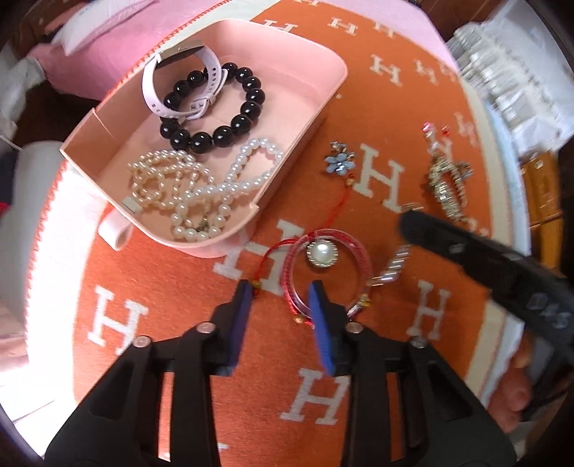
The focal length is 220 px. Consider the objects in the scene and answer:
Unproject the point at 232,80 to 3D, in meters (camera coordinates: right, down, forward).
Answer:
(-0.052, -0.157, 0.196)

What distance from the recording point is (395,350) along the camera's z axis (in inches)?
2.50

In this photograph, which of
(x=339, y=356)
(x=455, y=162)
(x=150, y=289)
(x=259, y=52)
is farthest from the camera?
(x=455, y=162)

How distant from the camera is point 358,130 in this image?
0.205m

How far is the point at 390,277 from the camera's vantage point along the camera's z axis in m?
0.175

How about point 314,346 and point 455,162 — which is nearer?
point 314,346

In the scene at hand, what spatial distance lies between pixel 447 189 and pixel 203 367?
10.33 inches

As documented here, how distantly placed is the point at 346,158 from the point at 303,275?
0.364 feet

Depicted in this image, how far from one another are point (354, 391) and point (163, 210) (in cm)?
17.3

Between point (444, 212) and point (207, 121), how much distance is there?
10.37 inches

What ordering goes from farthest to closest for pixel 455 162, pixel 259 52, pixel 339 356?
pixel 455 162, pixel 259 52, pixel 339 356

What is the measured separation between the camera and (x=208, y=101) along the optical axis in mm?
174

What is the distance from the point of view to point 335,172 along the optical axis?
189 mm

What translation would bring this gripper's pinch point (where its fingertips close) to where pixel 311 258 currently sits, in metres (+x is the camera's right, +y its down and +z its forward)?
(0.023, -0.011, 0.038)

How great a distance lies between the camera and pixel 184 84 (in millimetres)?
173

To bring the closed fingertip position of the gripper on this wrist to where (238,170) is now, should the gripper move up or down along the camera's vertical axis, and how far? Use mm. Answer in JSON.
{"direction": "up", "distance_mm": 80}

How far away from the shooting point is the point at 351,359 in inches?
2.51

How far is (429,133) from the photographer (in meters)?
0.224

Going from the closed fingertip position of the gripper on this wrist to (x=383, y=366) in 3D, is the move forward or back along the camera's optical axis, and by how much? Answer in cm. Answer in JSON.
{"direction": "back", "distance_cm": 7.7}

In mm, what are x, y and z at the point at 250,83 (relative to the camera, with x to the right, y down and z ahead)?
(-30, -140, 181)

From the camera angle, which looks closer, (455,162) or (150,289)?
(150,289)

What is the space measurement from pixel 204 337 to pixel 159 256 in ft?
0.358

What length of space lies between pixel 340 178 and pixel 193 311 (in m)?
0.164

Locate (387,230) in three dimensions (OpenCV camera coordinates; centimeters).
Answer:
(9.6, 0.3, 18.4)

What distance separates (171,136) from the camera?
0.541ft

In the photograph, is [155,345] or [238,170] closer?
[155,345]

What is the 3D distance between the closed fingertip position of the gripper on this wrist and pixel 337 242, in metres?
0.068
